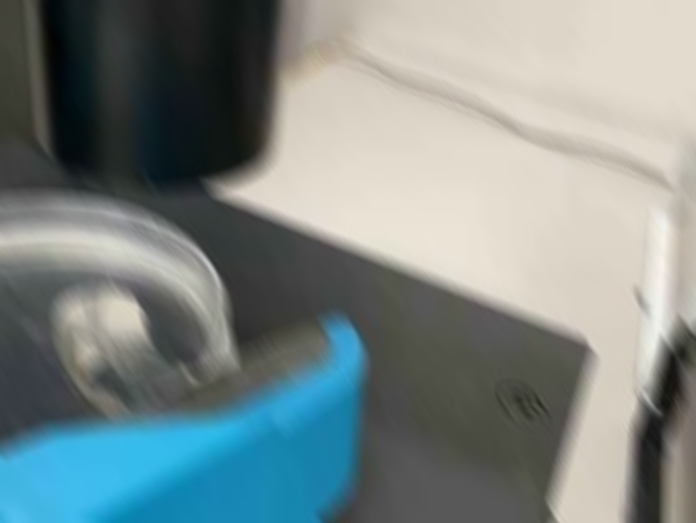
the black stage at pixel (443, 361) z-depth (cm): 23.6
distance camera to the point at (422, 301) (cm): 25.7
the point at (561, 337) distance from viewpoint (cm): 25.0
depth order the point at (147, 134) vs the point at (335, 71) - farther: point at (335, 71)
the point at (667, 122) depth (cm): 78.6
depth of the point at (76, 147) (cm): 14.2
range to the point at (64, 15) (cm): 12.8
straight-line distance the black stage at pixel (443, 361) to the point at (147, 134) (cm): 12.6
